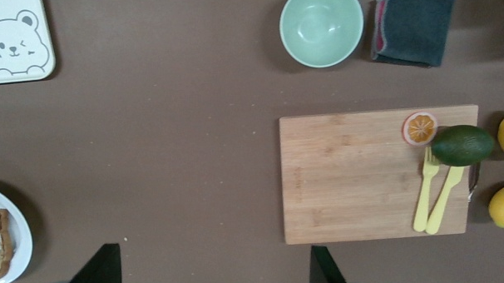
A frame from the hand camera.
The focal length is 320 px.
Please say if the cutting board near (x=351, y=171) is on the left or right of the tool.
right

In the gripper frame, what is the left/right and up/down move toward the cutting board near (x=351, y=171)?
20.8 centimetres right, 4.8 centimetres down

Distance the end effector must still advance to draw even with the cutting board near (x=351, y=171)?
~39.0 centimetres

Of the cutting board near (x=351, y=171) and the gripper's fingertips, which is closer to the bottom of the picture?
the gripper's fingertips

